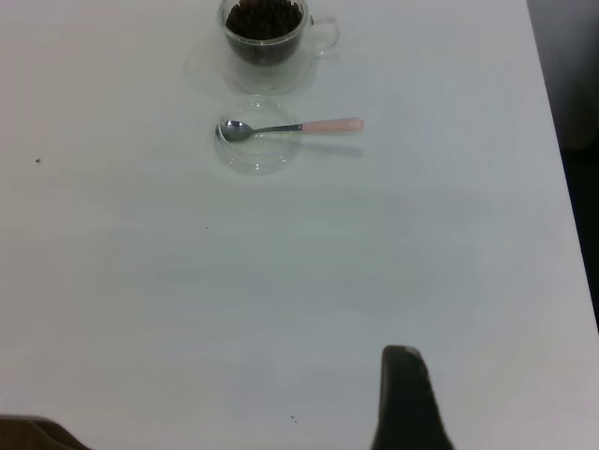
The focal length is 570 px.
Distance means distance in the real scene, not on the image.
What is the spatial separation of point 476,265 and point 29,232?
396mm

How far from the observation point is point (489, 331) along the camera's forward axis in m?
0.469

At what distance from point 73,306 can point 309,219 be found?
215 mm

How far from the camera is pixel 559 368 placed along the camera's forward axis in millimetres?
454

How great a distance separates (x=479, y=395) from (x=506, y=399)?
21 millimetres

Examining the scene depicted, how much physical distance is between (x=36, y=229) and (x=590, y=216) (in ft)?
2.142

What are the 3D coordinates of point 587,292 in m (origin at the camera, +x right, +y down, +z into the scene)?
(0.247, 0.052, 0.485)

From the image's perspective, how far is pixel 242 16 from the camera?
1.804 ft

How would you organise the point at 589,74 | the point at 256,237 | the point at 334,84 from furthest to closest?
the point at 589,74, the point at 334,84, the point at 256,237

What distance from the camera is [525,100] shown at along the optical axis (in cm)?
58.0

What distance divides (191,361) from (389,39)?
39.6 cm

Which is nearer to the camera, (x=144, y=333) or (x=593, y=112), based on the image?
(x=144, y=333)

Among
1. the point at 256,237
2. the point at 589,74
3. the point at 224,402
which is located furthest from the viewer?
the point at 589,74

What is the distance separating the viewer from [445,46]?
61.4 cm

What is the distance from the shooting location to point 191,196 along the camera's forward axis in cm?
53.0

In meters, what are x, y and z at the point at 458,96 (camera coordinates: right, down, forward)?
(0.166, -0.136, 0.583)

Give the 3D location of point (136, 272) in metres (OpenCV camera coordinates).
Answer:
(-0.137, 0.036, 0.495)

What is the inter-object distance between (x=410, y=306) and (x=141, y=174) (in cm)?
27.5

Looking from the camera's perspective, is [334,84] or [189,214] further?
[334,84]

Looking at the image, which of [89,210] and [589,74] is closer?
[89,210]

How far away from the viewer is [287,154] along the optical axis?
1.808 ft

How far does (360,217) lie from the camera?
0.519 metres

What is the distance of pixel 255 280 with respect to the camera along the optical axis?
0.491 m
